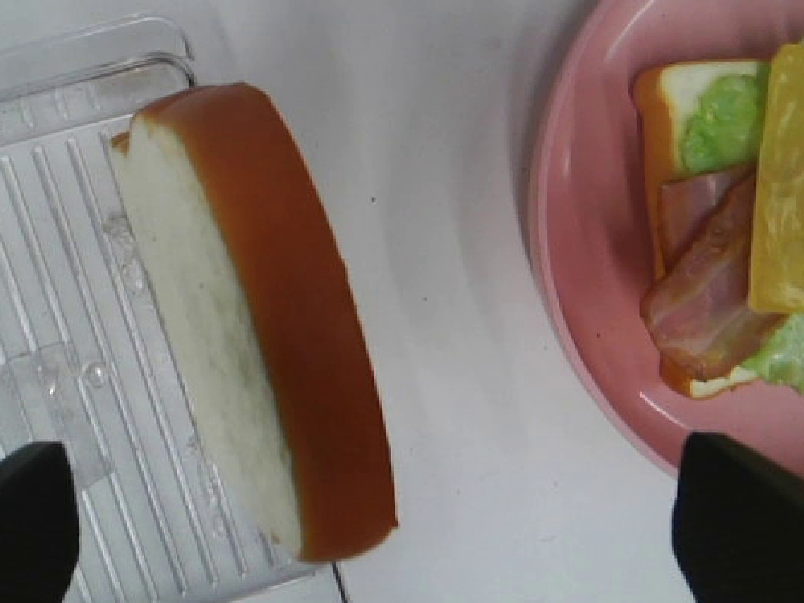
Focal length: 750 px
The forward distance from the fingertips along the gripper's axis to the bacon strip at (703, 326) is 0.114 m.
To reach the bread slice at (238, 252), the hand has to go left.
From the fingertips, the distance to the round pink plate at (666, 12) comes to 0.207 m.
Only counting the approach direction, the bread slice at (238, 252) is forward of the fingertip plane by 0.022 m.
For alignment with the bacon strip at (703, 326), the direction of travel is right.
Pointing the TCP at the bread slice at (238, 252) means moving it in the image up.
